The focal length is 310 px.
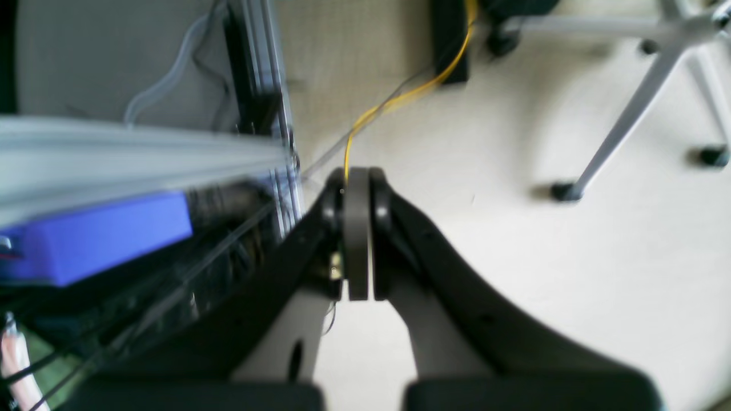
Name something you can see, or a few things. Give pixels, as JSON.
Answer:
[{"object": "yellow cable", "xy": [401, 99]}, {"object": "metal frame post", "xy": [268, 85]}, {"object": "blue box", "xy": [97, 234]}]

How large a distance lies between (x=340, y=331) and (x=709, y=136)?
0.82 metres

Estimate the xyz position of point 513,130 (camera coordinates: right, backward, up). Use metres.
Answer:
(0.276, -0.586, 0.142)

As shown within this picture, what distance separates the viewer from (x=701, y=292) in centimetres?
65.1

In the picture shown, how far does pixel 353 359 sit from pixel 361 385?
6.5 centimetres

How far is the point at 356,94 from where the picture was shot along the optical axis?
0.57 m

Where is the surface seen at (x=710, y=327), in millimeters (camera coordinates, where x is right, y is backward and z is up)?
(752, -667, -265)

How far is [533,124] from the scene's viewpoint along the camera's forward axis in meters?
0.58

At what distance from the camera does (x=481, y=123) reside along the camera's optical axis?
58.3cm

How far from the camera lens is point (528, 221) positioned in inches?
24.35

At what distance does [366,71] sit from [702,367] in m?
0.97

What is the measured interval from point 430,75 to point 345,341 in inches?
22.18

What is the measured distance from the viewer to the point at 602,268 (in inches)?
25.13

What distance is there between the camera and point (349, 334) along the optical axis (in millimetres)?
669

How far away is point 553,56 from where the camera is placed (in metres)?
0.56
